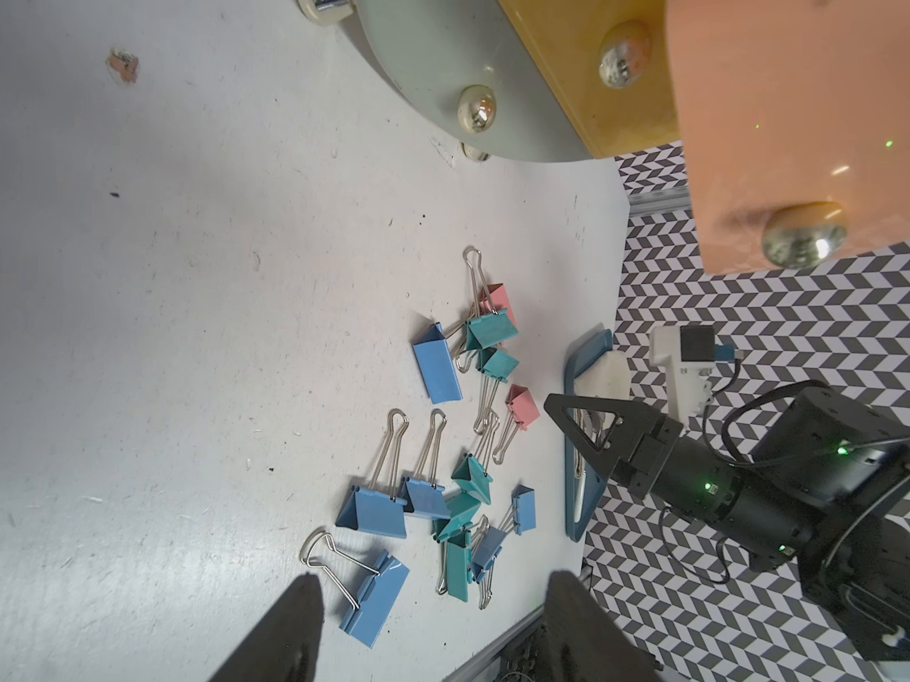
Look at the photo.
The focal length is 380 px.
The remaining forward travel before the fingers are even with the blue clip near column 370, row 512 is 122mm.
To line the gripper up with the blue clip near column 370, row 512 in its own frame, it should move 29mm left and 109mm down.
